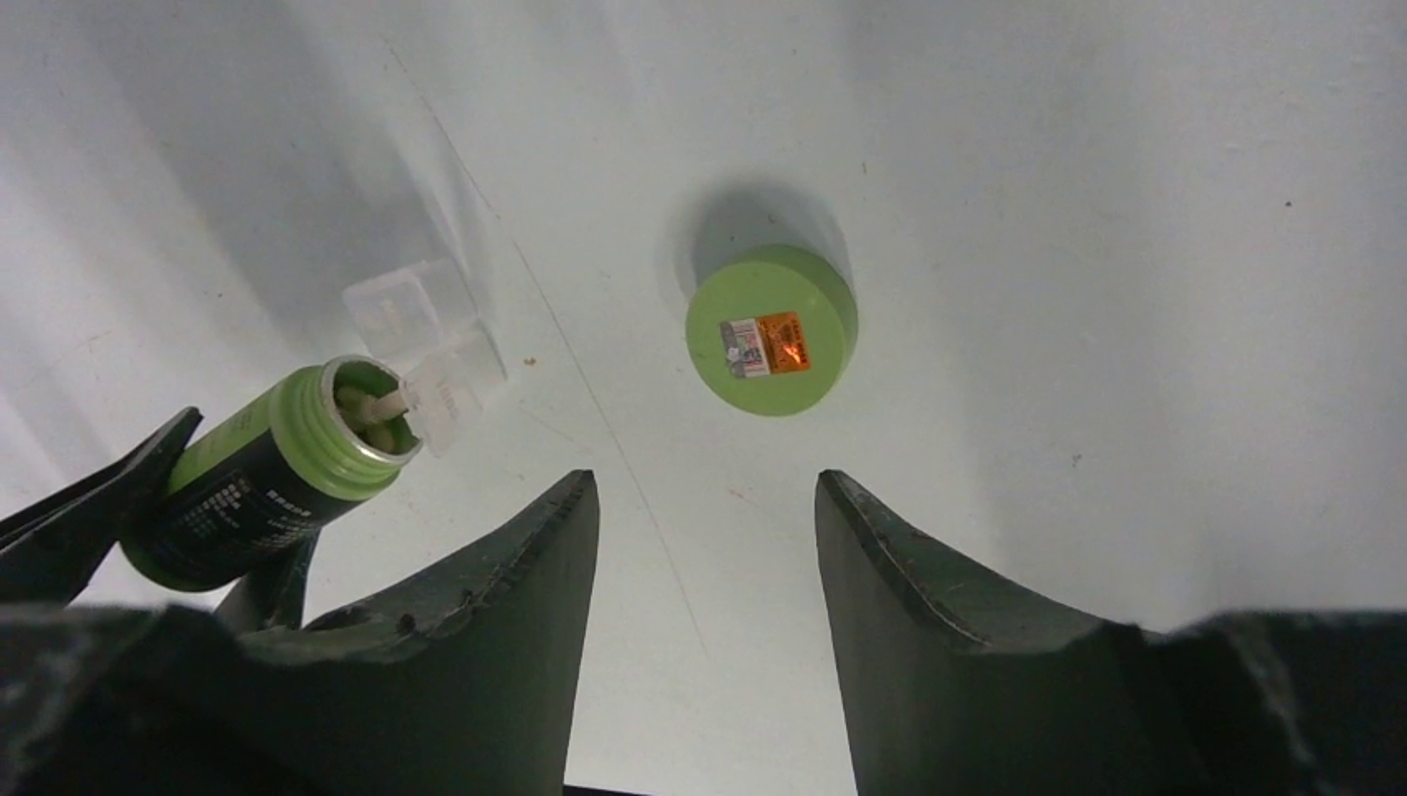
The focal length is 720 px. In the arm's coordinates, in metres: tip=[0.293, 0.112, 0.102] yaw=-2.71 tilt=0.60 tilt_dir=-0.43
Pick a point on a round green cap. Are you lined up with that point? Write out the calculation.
Round green cap: at (774, 319)
Where the gripper would land if lowered vertically: (804, 367)
Offset right in the image: about -0.009 m
Offset up in the image: about 0.013 m
Image right, in the arm's axes = (cos(yaw), sin(yaw)) = (cos(-2.71), sin(-2.71)) = (-0.908, -0.418)
Image up, in the arm's axes = (-sin(yaw), cos(yaw)) = (0.418, -0.908)
Move = offset right * image right + offset up * image up = -0.009 * (-0.908, -0.418) + 0.013 * (0.418, -0.908) = (0.014, -0.008) m
New position = tip + move = (0.293, 0.112) + (0.014, -0.008) = (0.307, 0.104) m
Distance to move = sqrt(0.014^2 + (-0.008)^2) = 0.016 m
Lined up (within 0.02 m)? 0.016 < 0.02, so yes
